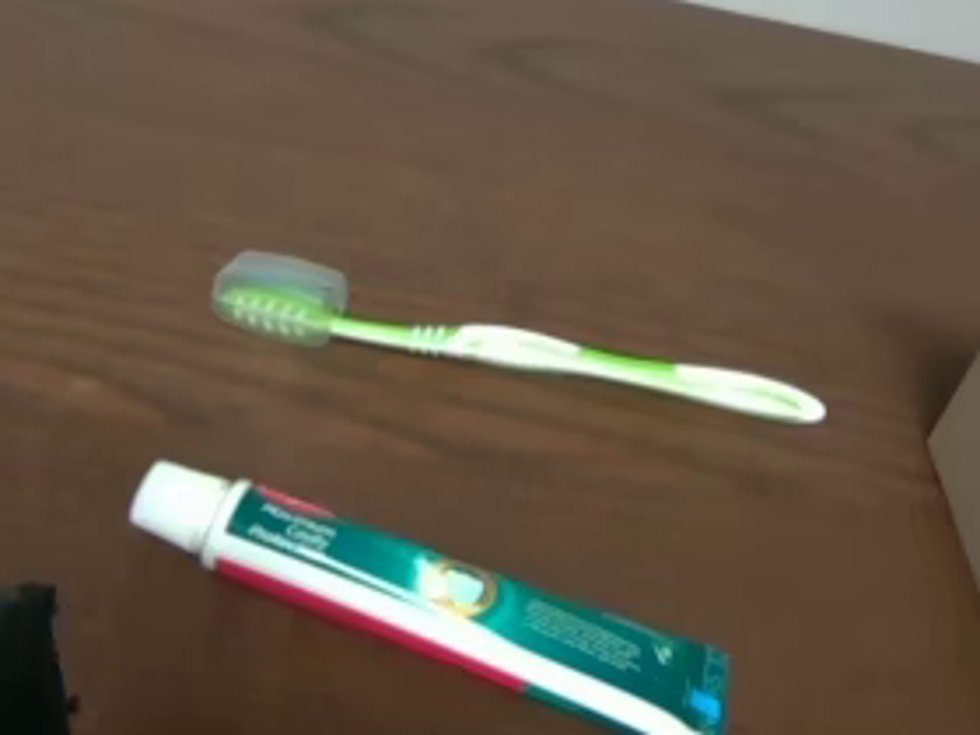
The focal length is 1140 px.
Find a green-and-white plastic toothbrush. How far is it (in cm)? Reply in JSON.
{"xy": [281, 295], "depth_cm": 33.3}
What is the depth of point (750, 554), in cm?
31.2
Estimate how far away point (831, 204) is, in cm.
47.9
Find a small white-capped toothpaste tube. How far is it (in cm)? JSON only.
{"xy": [638, 680], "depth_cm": 25.8}
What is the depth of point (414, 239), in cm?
39.1
